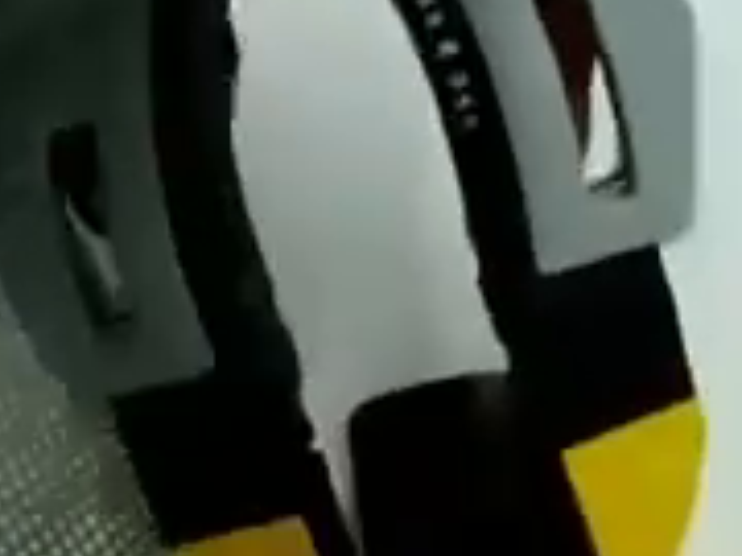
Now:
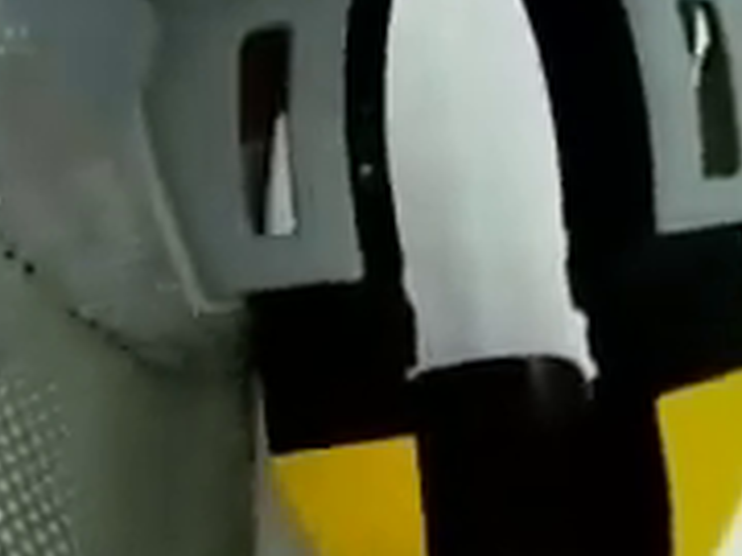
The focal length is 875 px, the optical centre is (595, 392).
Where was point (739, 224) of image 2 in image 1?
[646, 248]
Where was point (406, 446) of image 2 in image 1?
[296, 527]
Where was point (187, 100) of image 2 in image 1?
[11, 214]
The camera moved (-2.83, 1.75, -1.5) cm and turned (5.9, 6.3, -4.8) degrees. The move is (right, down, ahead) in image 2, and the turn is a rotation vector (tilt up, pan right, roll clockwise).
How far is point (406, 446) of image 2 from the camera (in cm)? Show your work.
In image 1: (296, 527)
Lens distortion: too large to triangulate
Depth ~ 12.1 cm
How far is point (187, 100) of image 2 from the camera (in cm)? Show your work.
In image 1: (11, 214)
Lens distortion: too large to triangulate
Depth ~ 9.8 cm
